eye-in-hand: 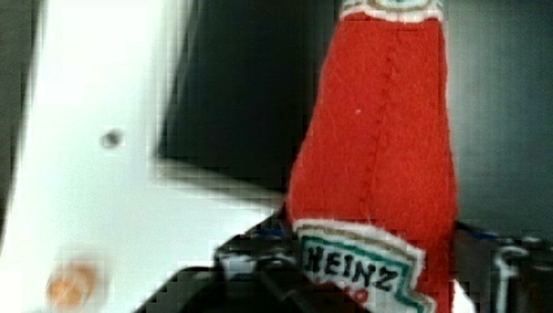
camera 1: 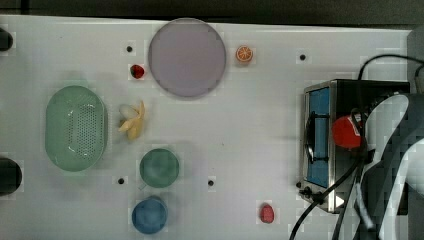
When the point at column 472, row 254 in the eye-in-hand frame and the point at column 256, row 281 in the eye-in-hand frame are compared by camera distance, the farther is the point at column 472, row 254 in the eye-in-hand frame.
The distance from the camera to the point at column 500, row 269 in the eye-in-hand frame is 0.118 metres.
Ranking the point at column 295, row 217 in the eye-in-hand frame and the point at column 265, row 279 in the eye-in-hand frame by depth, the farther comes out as the point at column 295, row 217 in the eye-in-hand frame.
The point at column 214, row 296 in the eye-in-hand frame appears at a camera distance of 0.098 metres.
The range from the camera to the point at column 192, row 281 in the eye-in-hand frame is 0.100 metres.
